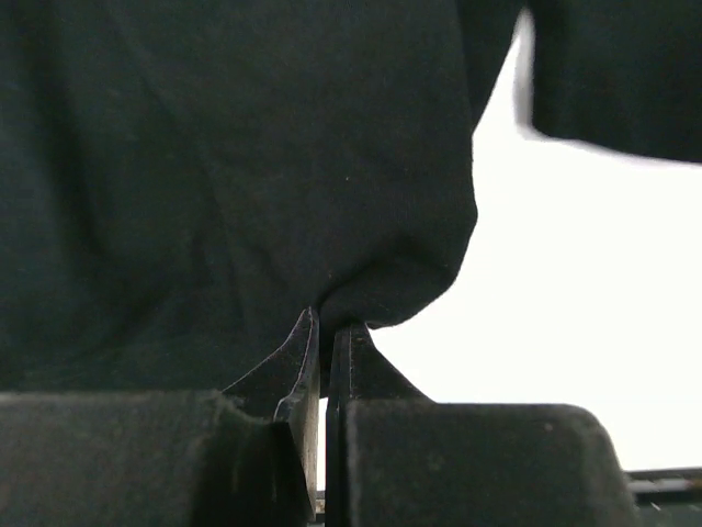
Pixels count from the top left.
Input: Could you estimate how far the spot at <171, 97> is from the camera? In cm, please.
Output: The spot at <171, 97> is at a depth of 15.7 centimeters.
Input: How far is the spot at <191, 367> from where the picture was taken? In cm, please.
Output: Relative to the camera, the spot at <191, 367> sits at a depth of 19.5 centimeters.
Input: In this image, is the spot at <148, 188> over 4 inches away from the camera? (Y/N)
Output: Y
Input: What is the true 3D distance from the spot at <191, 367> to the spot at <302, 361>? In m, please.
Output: distance from the spot at <191, 367> to the spot at <302, 361> is roughly 0.119 meters
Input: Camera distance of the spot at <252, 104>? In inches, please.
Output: The range from the camera to the spot at <252, 104> is 6.1 inches.
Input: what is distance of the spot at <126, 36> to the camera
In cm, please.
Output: From the lens, the spot at <126, 36> is about 15.2 centimeters away.
